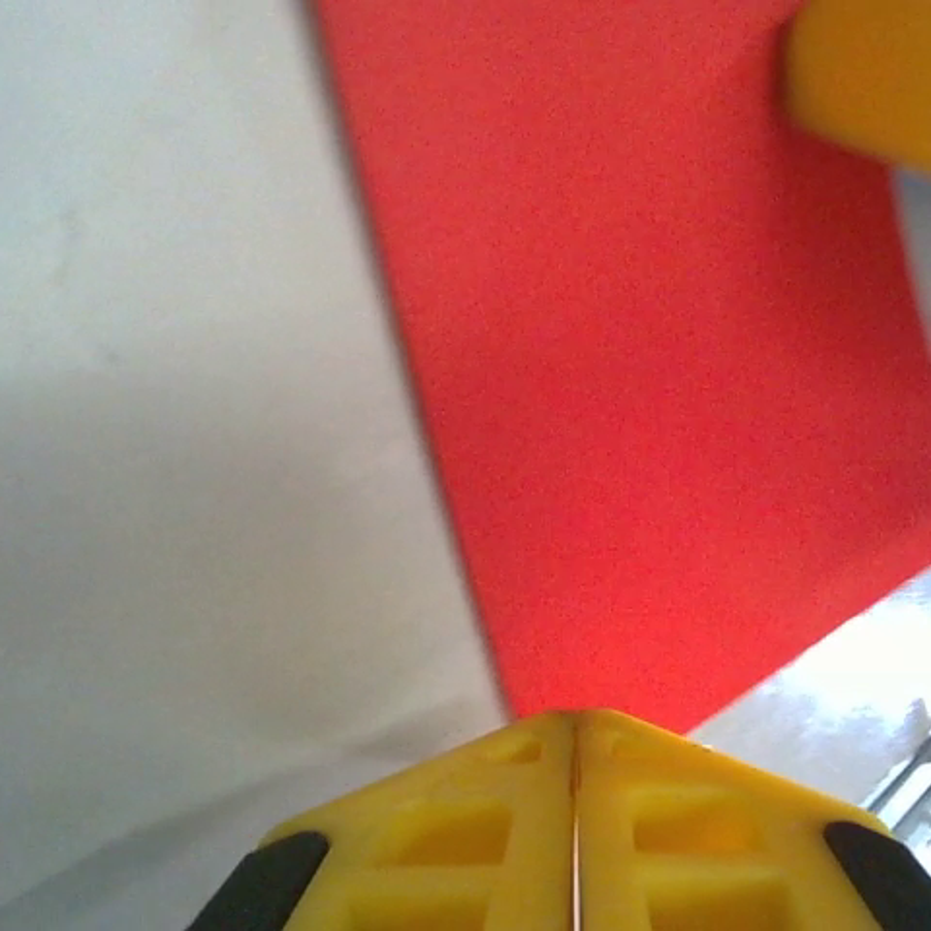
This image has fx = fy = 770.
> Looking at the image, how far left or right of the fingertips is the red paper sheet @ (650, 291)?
right 1.1 centimetres
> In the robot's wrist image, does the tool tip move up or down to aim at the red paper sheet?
up
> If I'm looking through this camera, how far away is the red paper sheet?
10.9 centimetres
